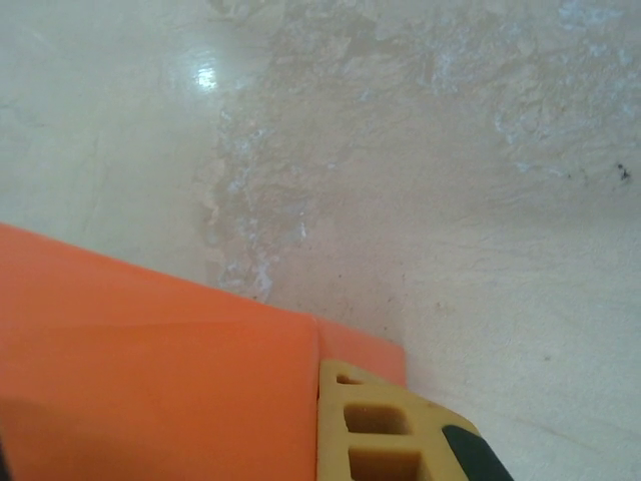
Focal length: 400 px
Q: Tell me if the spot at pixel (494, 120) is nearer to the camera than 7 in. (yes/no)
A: no
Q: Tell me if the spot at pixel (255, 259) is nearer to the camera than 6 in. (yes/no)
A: no
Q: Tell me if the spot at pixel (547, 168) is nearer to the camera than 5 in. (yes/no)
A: no
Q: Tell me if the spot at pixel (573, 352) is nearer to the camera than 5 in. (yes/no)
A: no
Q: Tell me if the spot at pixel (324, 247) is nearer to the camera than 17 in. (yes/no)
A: yes
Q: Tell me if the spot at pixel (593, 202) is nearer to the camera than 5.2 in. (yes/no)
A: no
